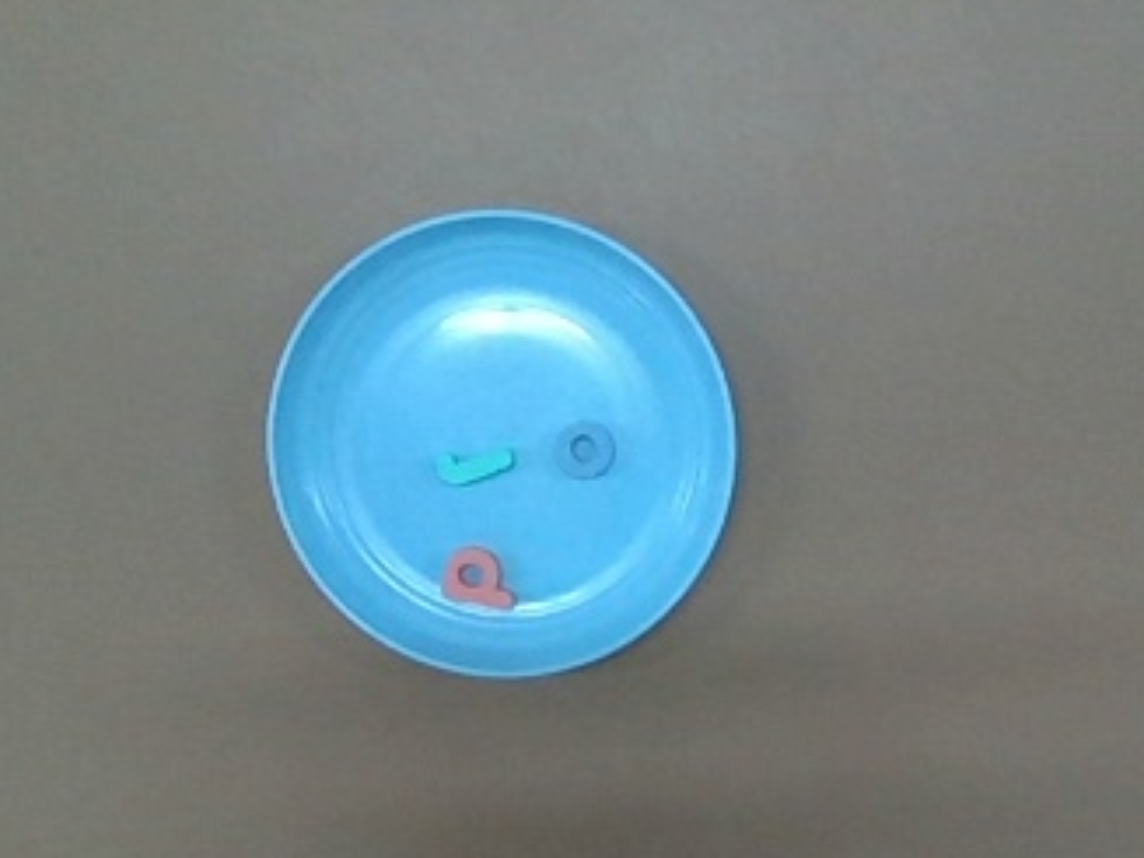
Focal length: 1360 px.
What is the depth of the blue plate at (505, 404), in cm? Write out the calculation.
True size ~ 19.7 cm
Edge pixels: (267, 443), (732, 443)
Size in the image = 732 - 267 = 465 px
Distance from the camera = focal length * true size / size in the image = 1360 * 19.7 / 465 = 57.6 cm
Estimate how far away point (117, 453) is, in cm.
59.5
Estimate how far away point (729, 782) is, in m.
0.617
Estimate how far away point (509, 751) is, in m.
0.616
